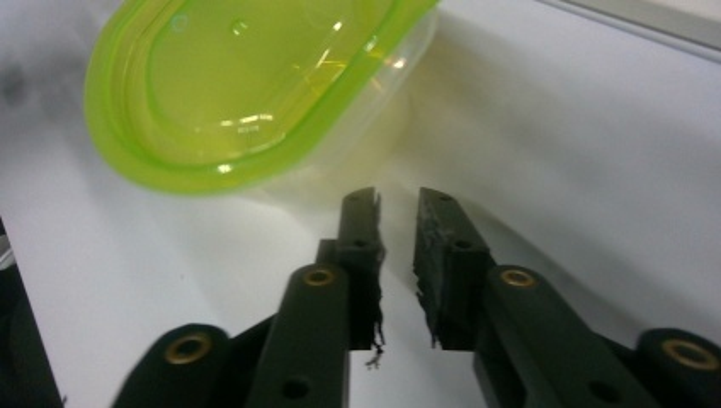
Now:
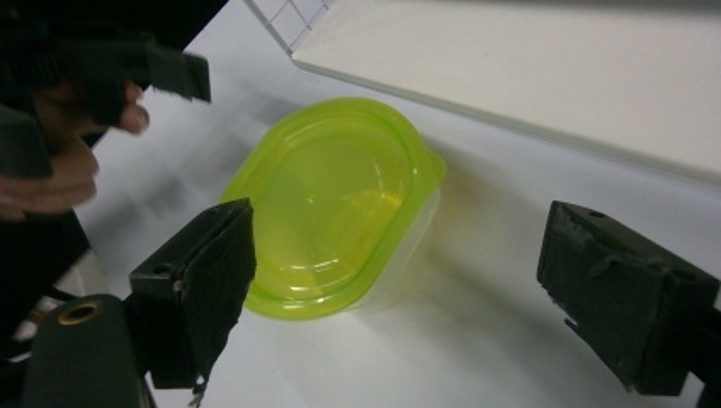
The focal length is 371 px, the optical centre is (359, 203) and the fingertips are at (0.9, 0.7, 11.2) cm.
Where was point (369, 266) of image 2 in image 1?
[309, 124]
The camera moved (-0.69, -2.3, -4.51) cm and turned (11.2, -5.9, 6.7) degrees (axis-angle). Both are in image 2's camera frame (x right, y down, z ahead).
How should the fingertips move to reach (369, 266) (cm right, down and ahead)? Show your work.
In image 1: (309, 124)
Lens distortion: small
Without the rotation = (309, 124) rotated by (-11.2, 5.9, -6.7) degrees = (344, 202)
Parallax in y = 202 − 266 = -64 px
Pixels from centre = 202 − 203 = -1 px
Depth = (focal length × move down − pixels from centre × move ahead) / parallax = (371 × (-2.3) − (-1) × (-4.51)) / (-64) = (-853.3 − 4.51) / (-64) = -857.81 / (-64) = 13.4 cm
Right of the camera = (x − centre x) × depth / focal length = (369 − 359) × 13.4 / 371 = 0.4 cm
Down from the camera = (y − centre y) × depth / focal length = (266 − 203) × 13.4 / 371 = 2.3 cm
Offset = (right, down, depth) − fingertips = (0.4, 2.3, 13.4) − (0.9, 0.7, 11.2) = (-0.5, 1.6, 2.2) cm
If I closed now, would that point be between the fingertips? no
